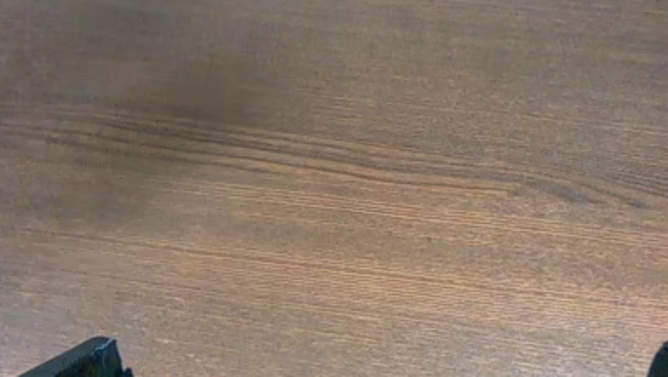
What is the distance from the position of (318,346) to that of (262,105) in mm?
195

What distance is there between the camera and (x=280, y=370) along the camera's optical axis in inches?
15.18

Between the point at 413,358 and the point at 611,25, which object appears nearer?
the point at 413,358

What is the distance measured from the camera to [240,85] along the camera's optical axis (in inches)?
18.57

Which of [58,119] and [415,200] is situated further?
[58,119]

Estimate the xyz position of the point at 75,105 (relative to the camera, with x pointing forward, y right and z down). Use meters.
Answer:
(0.476, -0.209, -0.068)

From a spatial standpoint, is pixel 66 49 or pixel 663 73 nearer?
pixel 663 73

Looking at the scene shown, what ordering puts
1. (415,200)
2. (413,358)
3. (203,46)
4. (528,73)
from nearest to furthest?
(413,358)
(415,200)
(528,73)
(203,46)

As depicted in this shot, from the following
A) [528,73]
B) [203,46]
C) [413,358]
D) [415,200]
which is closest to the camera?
[413,358]

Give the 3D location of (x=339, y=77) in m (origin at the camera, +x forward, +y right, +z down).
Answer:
(0.467, 0.005, -0.093)

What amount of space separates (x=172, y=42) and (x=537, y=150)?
0.319m

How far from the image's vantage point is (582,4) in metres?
0.477

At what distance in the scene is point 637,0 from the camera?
1.556ft

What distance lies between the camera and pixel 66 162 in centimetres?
45.8

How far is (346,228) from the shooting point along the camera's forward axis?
0.418 m

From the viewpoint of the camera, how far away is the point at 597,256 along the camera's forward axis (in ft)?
1.294

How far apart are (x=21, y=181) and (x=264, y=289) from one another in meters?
0.211

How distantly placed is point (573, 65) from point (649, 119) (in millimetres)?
76

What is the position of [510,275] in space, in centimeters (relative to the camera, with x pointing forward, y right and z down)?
(39.5, 12.7, 6.2)

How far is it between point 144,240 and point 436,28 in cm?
29.1

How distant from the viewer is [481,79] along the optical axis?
456 millimetres

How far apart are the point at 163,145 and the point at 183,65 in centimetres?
7.5

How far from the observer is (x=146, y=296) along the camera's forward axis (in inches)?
16.24
